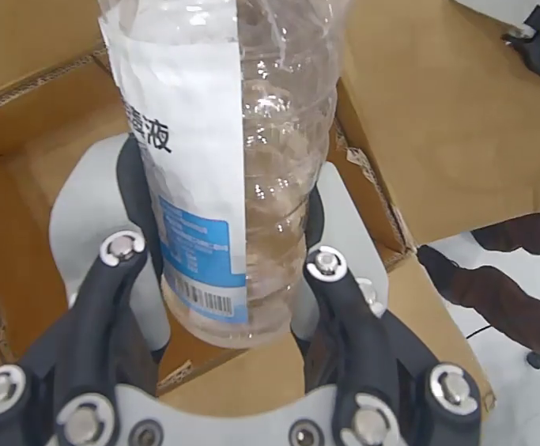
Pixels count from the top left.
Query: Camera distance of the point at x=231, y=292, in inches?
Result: 4.7 in
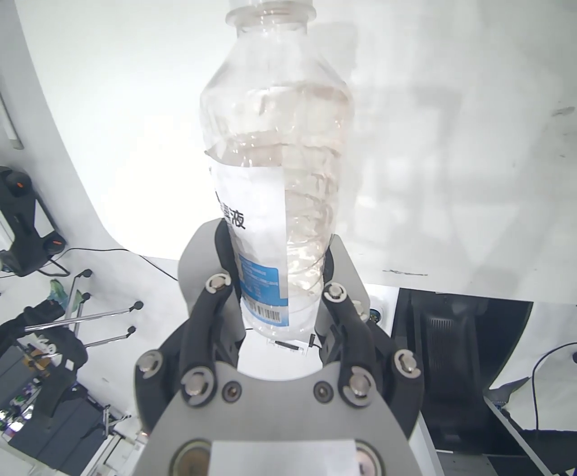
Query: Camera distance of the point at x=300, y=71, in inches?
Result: 2.7 in
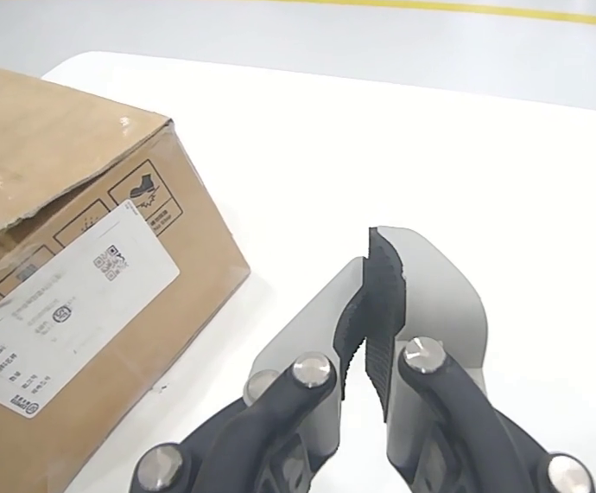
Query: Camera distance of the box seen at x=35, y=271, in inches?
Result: 10.1 in
